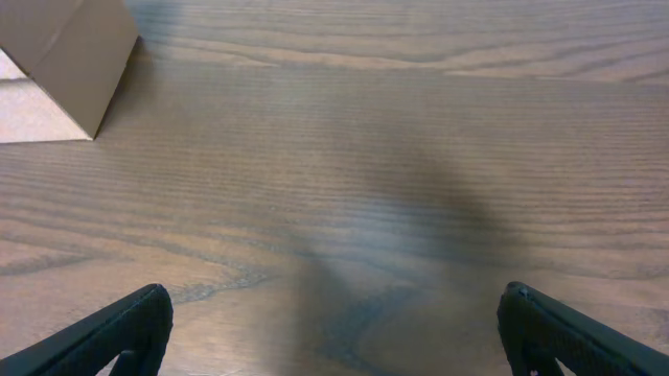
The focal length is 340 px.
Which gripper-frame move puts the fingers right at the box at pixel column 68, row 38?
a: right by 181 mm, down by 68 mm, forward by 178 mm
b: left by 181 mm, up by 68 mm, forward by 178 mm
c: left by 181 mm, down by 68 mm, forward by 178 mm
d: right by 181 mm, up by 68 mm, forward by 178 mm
b: left by 181 mm, up by 68 mm, forward by 178 mm

